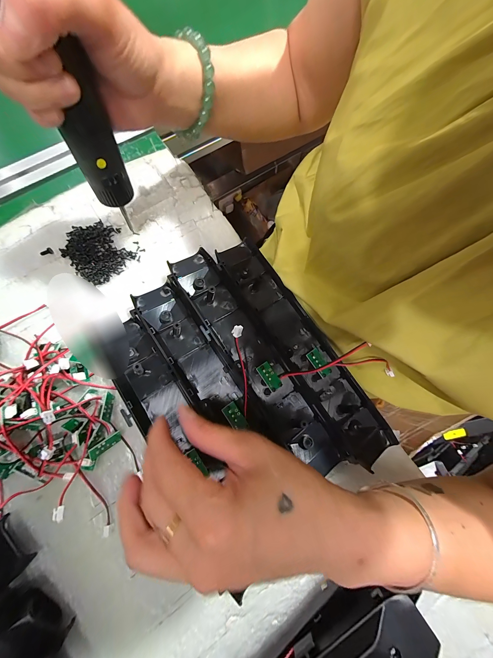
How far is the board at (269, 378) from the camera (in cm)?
25.7
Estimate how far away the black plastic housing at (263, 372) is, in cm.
26.9
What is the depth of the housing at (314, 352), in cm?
27.6
